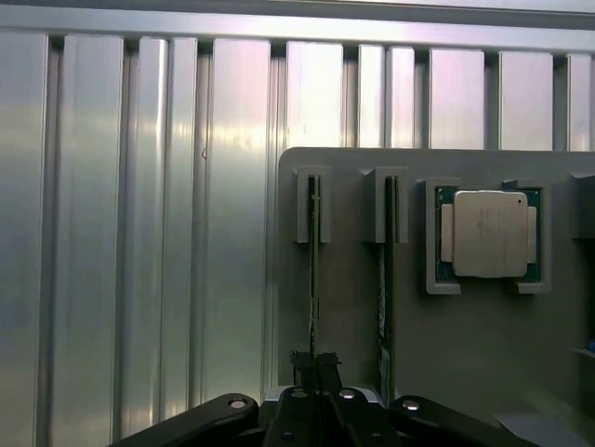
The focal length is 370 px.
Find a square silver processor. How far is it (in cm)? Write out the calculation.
Location: (489, 235)
Edge pixels: (489, 190), (489, 277)
Apparent size = 277 - 190 = 87 px
Real size ≈ 4.3 cm
Distance from the camera = focal length × real size / apparent size = 370 × 4.3 / 87 = 18.3 cm
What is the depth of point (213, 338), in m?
0.195
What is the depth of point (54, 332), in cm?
19.2
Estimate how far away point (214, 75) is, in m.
0.198
